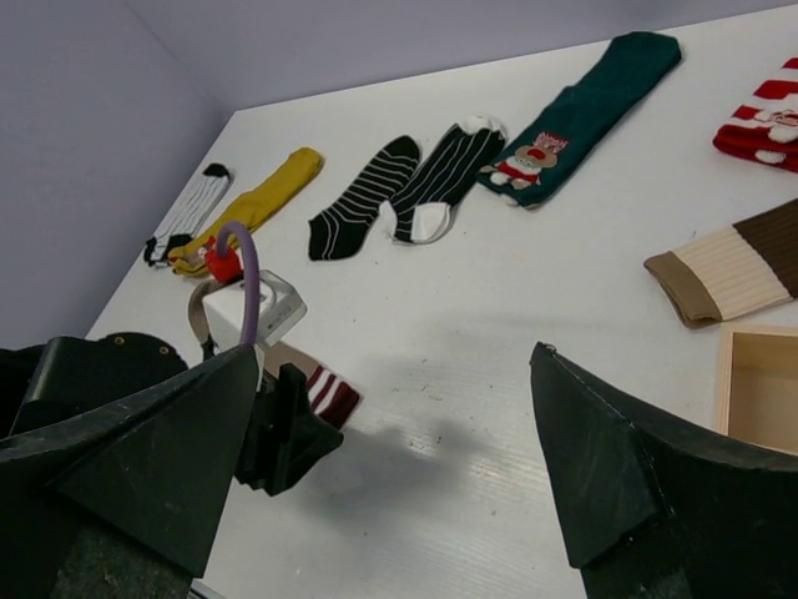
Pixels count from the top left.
gap fingertips the striped cuff @ 738,271 - 34.7cm
